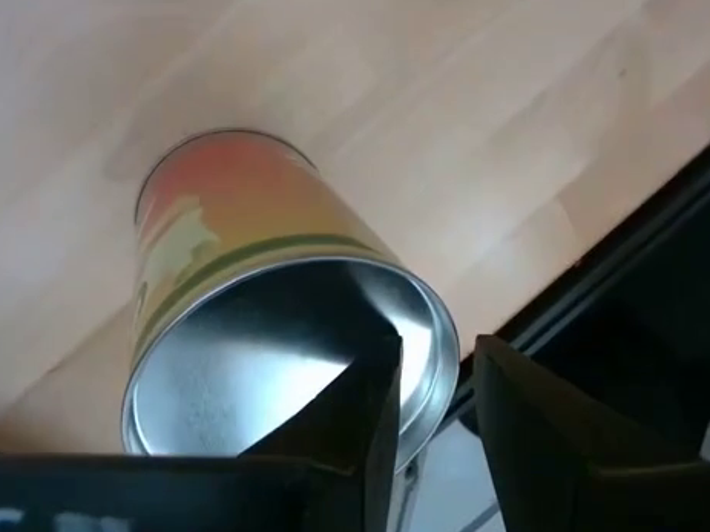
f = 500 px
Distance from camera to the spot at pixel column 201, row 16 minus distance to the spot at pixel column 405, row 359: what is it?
0.038 m more distance.
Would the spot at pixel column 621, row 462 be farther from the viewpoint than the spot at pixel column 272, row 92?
No
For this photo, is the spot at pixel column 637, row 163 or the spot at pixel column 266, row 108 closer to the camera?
Pretty sure it's the spot at pixel column 266, row 108.
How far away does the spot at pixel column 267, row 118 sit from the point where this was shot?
I'd estimate 0.170 m.
